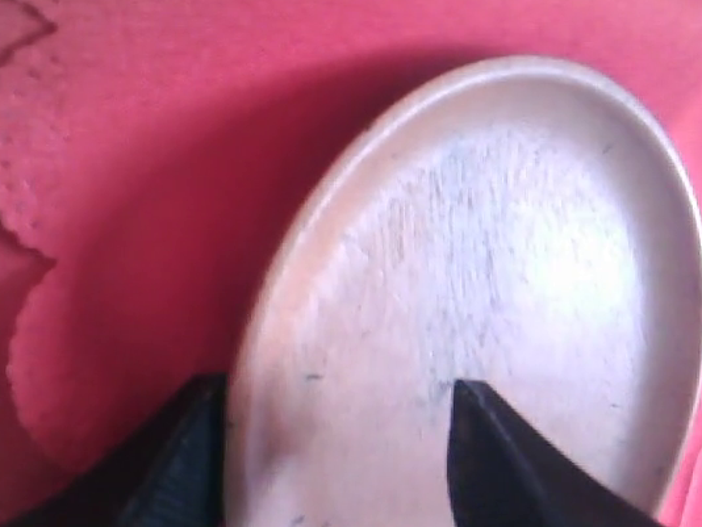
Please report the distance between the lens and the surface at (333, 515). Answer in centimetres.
12.5
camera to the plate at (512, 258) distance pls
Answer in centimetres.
14.3
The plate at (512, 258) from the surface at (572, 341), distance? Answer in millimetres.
32
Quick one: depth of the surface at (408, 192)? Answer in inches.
4.8
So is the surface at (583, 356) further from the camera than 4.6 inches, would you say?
Yes.
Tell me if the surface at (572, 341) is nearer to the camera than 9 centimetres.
No.
